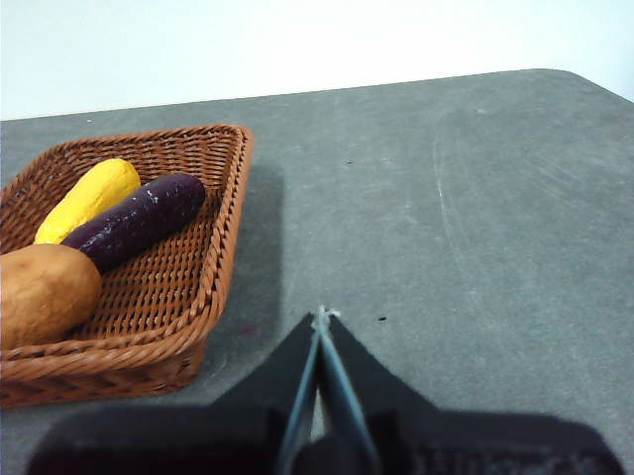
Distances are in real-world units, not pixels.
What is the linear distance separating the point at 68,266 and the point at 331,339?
0.709 feet

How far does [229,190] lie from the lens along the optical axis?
315 mm

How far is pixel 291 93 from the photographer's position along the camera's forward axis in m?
0.71

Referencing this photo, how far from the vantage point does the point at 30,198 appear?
0.37 meters

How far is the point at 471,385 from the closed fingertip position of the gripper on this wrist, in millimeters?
148

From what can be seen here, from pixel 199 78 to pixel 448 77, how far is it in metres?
0.39

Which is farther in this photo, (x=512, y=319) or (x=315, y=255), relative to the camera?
(x=315, y=255)

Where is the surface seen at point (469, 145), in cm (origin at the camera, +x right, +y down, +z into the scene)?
(16.0, -10.0, 49.7)

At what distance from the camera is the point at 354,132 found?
56.0 centimetres

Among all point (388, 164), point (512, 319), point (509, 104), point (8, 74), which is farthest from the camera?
point (8, 74)

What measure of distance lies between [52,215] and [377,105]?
0.44m

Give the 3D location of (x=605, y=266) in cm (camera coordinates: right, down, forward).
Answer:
(19.8, 2.2, 31.6)

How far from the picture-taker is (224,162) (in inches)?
16.77

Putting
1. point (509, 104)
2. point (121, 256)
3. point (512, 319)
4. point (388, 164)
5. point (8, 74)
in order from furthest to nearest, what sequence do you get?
point (8, 74)
point (509, 104)
point (388, 164)
point (121, 256)
point (512, 319)

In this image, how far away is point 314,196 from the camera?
0.43 metres

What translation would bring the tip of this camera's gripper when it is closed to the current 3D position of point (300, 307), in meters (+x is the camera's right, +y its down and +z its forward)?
(-0.017, 0.023, 0.173)

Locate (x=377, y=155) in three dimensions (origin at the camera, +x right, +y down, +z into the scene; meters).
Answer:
(0.059, -0.089, 0.496)

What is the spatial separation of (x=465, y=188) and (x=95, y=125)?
531 mm

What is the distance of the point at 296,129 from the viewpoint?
58.1cm

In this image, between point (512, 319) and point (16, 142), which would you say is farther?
point (16, 142)

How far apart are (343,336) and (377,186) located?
1.118ft

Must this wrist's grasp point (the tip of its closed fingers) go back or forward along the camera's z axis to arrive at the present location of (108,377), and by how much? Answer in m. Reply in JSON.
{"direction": "forward", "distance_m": 0.096}

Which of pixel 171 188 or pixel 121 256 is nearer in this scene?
pixel 121 256

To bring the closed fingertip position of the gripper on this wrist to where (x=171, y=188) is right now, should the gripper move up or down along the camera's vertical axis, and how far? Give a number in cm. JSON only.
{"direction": "up", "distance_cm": 6.4}

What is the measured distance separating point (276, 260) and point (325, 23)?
446mm

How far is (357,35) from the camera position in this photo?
664 mm

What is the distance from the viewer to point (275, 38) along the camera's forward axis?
0.66 m
